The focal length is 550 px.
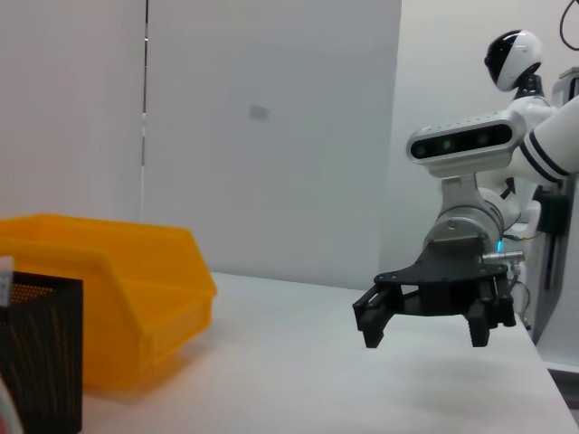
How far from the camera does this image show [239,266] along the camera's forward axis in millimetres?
886

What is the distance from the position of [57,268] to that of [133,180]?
0.466 m

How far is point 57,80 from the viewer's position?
70.0cm

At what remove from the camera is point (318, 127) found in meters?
0.845

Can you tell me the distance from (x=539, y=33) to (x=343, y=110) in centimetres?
188.7

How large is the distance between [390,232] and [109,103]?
1.882 m

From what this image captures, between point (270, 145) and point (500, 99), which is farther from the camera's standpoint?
point (500, 99)

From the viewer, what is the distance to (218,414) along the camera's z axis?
429 millimetres

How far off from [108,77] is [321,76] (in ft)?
1.028

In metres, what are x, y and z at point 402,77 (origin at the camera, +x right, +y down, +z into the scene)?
(0.518, -0.621, 2.420)

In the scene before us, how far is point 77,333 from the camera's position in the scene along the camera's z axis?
1.229ft

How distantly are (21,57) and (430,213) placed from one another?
6.850 ft

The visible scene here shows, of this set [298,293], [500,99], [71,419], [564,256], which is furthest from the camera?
[500,99]

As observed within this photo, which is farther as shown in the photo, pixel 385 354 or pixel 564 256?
pixel 564 256

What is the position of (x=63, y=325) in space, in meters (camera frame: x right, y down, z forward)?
(-0.142, 0.069, 0.360)

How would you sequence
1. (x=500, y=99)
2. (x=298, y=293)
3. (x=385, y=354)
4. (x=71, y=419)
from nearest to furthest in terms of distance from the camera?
(x=71, y=419)
(x=385, y=354)
(x=298, y=293)
(x=500, y=99)

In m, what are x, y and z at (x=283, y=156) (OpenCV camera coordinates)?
(0.000, -0.098, 0.859)

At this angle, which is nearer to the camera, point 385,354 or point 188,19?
point 385,354

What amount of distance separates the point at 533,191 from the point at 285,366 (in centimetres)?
142.7

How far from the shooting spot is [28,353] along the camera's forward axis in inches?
13.09

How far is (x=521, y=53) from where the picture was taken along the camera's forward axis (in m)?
1.912

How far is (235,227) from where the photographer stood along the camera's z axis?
88.4cm

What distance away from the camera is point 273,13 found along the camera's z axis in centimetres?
84.2
